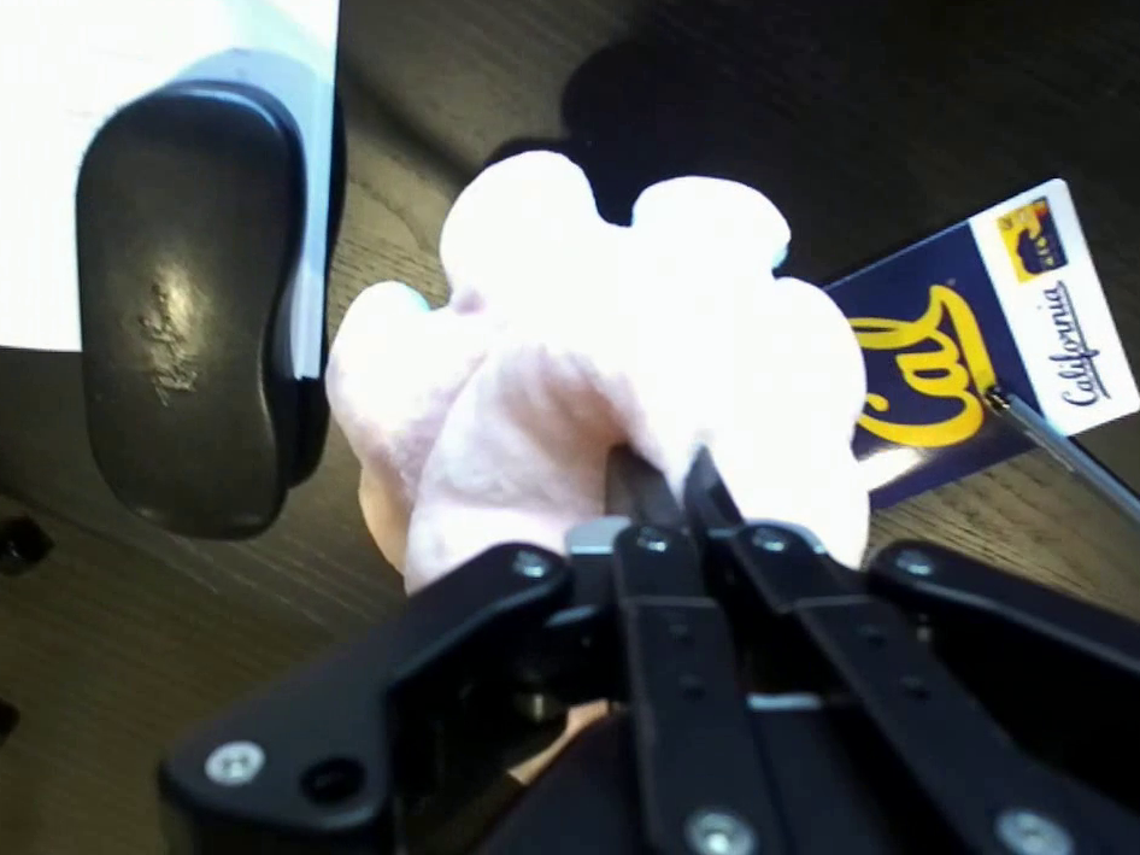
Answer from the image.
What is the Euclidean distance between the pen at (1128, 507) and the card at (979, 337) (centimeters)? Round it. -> 10 cm
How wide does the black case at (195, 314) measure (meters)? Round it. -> 0.08 m
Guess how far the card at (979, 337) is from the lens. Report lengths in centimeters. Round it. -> 32 cm
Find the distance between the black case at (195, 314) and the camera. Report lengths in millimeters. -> 303 mm
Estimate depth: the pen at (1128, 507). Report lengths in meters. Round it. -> 0.34 m
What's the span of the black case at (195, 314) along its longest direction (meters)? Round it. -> 0.18 m
